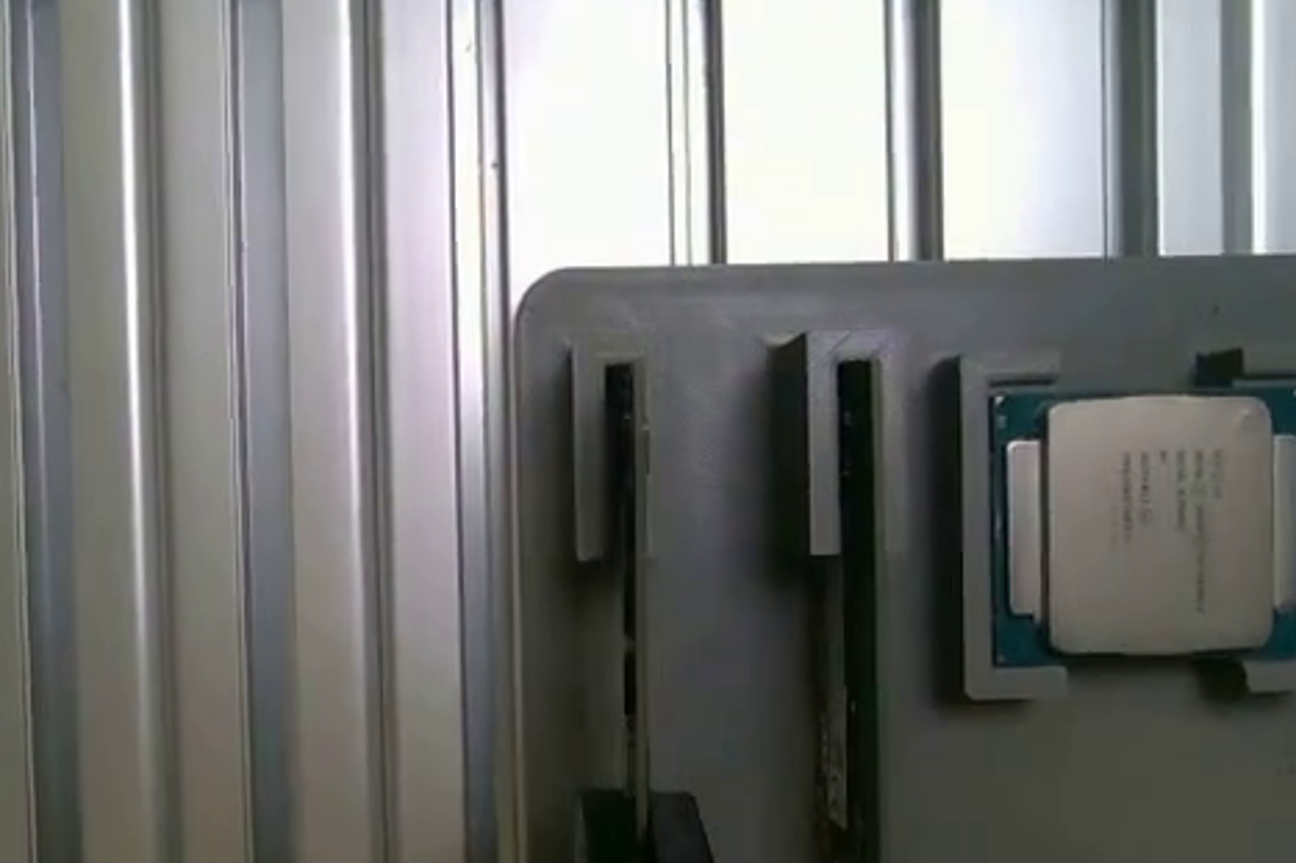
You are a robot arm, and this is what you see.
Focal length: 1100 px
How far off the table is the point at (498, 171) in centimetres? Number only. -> 0.0
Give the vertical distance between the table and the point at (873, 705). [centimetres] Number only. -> 3.1
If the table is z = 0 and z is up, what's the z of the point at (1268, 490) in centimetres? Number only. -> 2.3
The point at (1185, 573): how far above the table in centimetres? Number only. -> 2.3
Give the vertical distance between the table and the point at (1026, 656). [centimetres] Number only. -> 1.9
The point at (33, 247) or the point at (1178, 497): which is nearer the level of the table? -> point at (33, 247)
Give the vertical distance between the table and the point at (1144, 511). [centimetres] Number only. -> 2.3
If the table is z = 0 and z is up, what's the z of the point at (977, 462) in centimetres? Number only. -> 2.0
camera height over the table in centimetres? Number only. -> 19.9
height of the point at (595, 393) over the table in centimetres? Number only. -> 2.2
